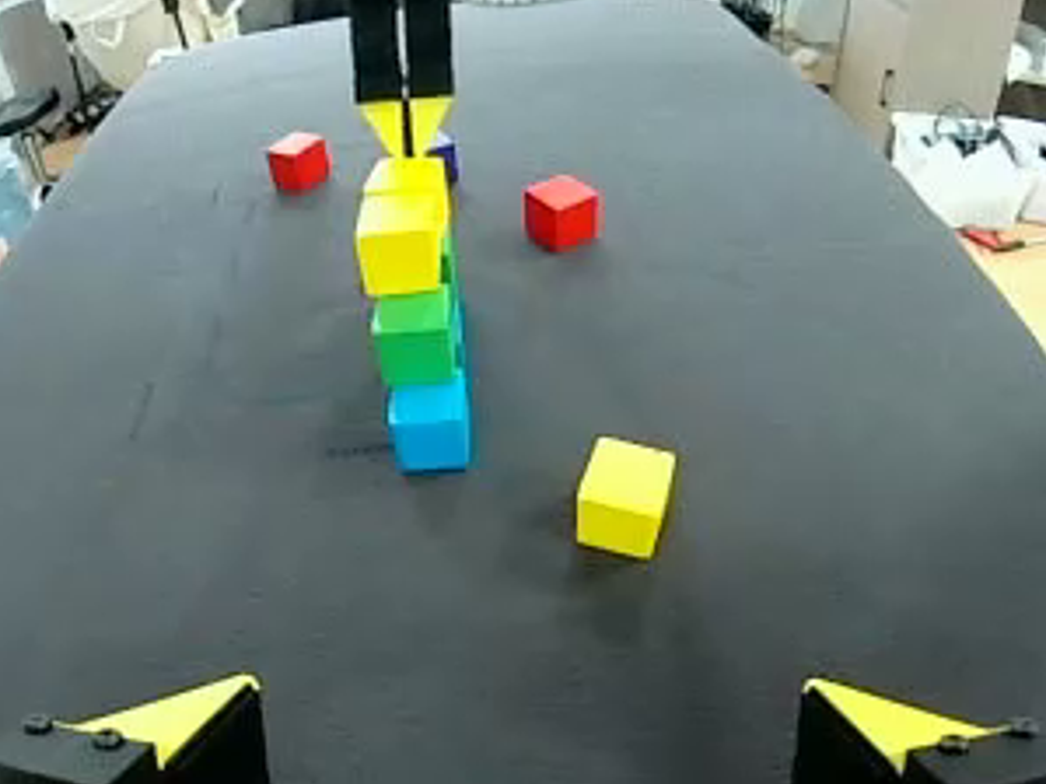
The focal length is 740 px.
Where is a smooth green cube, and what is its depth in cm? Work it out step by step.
Location: (411, 327)
Opposite edges: (409, 296), (422, 383)
Span in pixels = √((422 − 409)² + (383 − 296)²) = 88 px
True span ≈ 3.6 cm
Depth = focal length × true span ÷ span in pixels = 740 × 3.6 ÷ 88 = 30.3 cm
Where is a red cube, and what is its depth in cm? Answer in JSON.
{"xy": [557, 204], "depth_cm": 40.1}
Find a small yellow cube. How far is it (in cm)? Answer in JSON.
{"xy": [418, 176], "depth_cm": 31.0}
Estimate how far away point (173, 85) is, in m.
0.669
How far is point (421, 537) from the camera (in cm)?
29.4
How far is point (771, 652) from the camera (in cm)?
25.4
